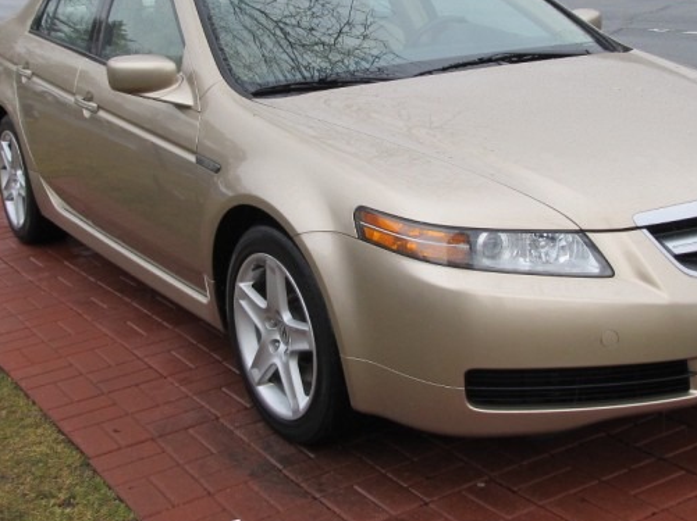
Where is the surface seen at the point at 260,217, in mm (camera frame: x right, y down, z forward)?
(-284, -141, 3874)

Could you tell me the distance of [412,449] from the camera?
3881 mm

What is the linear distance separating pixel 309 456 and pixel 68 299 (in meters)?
2.12

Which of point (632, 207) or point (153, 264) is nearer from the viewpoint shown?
point (632, 207)

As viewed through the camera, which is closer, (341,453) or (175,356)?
(341,453)

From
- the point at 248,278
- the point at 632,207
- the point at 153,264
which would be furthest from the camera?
the point at 153,264

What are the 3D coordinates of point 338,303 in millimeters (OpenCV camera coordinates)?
(-28, 122, 3461)

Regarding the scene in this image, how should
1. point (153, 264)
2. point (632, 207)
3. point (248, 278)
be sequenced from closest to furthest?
point (632, 207)
point (248, 278)
point (153, 264)

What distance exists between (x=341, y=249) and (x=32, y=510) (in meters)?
1.22

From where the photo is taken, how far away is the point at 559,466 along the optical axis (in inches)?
146

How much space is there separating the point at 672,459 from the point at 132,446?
173 centimetres

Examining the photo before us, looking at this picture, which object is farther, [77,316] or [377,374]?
[77,316]

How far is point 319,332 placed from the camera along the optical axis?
3582 millimetres

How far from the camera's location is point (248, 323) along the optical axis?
4024 millimetres

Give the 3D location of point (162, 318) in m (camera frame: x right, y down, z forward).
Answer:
(-0.81, 0.25, 5.21)

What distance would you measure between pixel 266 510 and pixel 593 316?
1.12 m

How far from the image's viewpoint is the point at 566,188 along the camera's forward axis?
3.33 meters

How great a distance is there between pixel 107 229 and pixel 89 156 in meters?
0.33

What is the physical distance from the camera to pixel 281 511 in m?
3.54

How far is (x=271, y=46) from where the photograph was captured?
14.3 feet

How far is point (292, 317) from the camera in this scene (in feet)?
12.4

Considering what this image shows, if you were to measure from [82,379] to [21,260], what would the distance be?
1.84 metres

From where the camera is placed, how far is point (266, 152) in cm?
381
